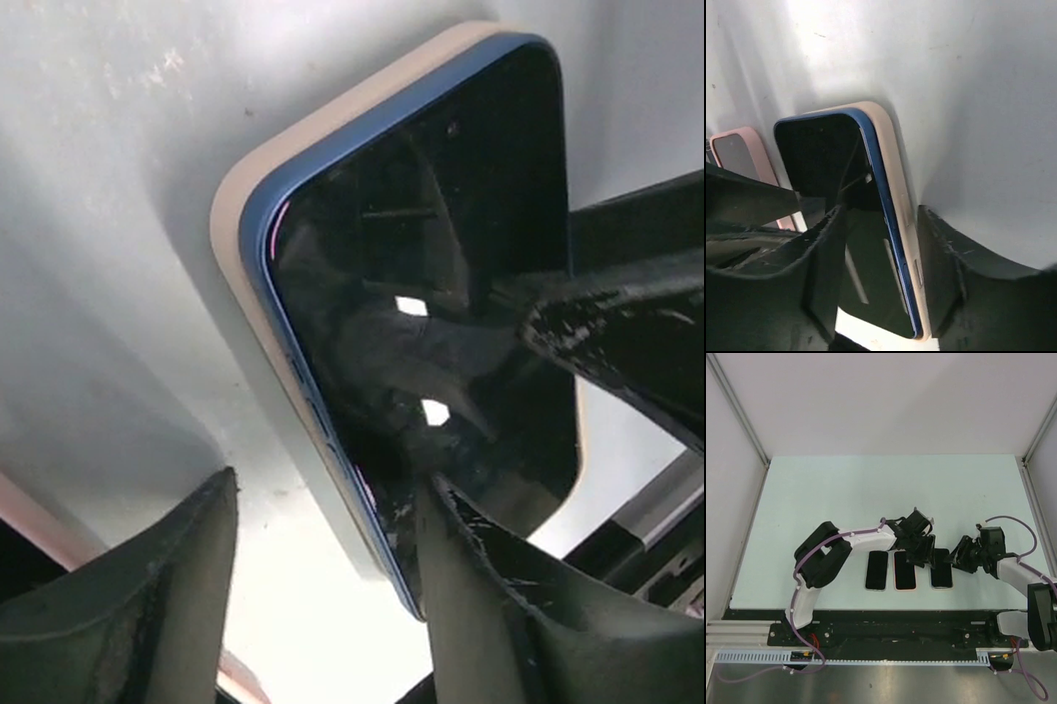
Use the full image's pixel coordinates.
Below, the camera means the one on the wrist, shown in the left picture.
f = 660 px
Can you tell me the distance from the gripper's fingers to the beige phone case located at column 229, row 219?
2.5 inches
